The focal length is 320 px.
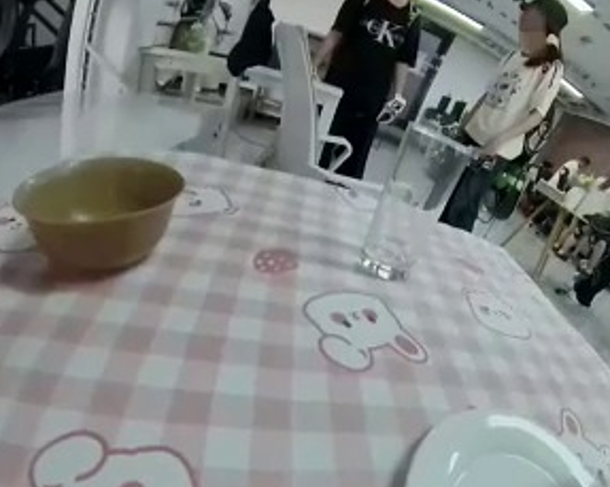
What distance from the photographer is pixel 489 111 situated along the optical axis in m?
1.528

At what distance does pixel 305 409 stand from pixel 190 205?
0.816 ft

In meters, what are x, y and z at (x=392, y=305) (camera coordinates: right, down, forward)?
(0.071, 0.050, 0.260)

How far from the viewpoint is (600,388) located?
214 mm

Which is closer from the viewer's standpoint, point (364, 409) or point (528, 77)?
point (364, 409)

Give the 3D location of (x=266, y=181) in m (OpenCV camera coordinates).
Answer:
(-0.048, -0.077, 0.433)

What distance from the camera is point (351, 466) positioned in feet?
0.414

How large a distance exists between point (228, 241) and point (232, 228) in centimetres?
2.4

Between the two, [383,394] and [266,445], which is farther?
[383,394]

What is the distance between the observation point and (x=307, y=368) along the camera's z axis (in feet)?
0.591

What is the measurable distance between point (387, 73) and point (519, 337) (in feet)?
6.203

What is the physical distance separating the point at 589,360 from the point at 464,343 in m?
0.204

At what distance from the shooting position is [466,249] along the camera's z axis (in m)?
0.430

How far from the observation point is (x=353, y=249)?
332 millimetres

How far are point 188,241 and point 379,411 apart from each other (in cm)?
20.6

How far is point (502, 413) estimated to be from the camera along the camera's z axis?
154 mm

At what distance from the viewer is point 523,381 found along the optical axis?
202 mm

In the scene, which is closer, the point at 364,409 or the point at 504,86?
the point at 364,409

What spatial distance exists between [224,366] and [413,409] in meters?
0.112

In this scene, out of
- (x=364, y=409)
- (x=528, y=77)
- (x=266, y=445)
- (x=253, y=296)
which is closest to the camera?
(x=266, y=445)

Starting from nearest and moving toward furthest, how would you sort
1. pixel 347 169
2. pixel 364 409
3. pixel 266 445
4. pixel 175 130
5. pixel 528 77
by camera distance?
pixel 266 445, pixel 364 409, pixel 175 130, pixel 528 77, pixel 347 169

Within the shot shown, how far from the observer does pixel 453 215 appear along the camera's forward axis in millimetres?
1607

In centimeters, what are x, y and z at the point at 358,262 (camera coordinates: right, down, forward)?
(5.0, 1.7, 31.1)
